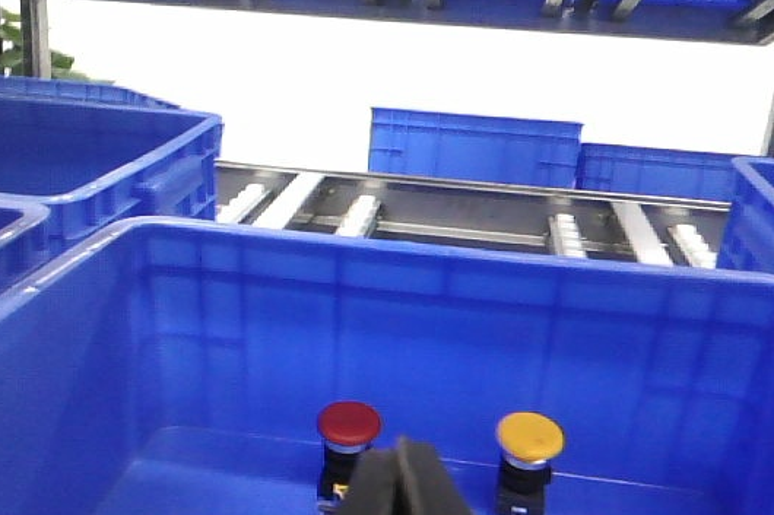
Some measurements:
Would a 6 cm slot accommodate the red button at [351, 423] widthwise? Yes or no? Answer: yes
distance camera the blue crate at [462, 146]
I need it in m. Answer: The depth is 1.32 m.
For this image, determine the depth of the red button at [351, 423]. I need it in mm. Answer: Estimated at 414 mm.
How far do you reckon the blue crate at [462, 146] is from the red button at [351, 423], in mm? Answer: My estimate is 983 mm.
